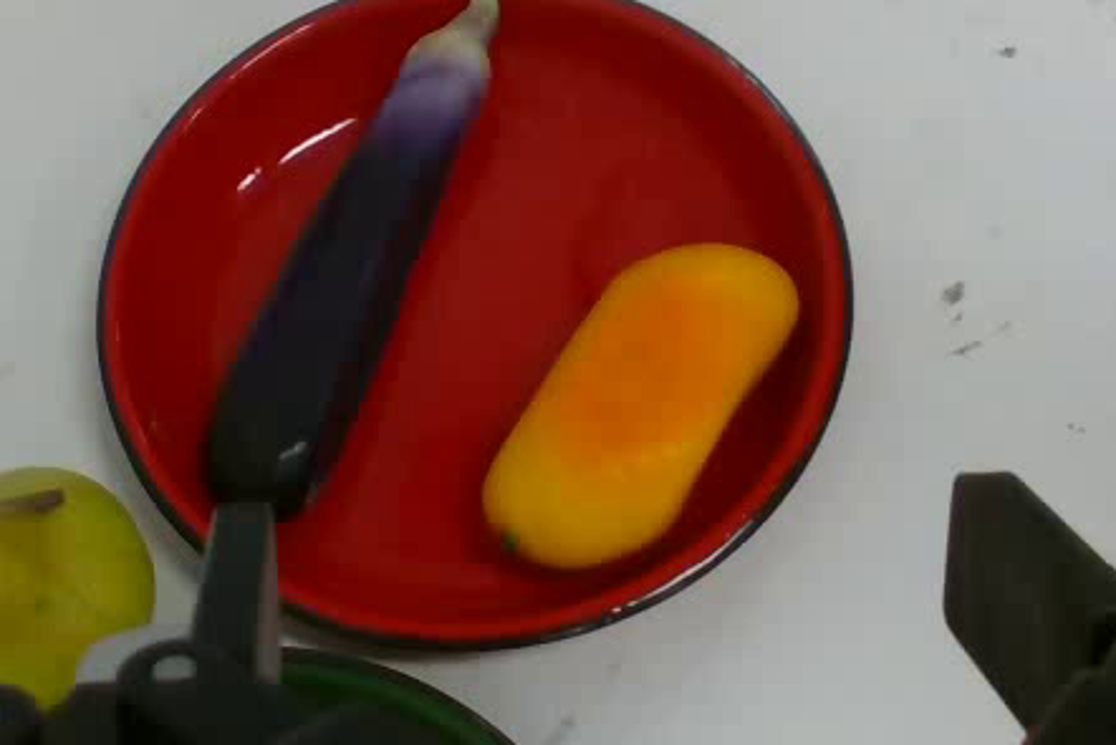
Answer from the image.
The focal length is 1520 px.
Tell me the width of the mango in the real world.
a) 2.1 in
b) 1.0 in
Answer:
a
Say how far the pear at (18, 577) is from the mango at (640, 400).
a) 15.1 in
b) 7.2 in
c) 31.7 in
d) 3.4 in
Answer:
b
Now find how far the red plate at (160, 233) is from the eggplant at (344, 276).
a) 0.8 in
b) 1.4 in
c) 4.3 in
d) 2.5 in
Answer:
d
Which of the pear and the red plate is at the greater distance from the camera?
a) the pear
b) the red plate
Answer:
b
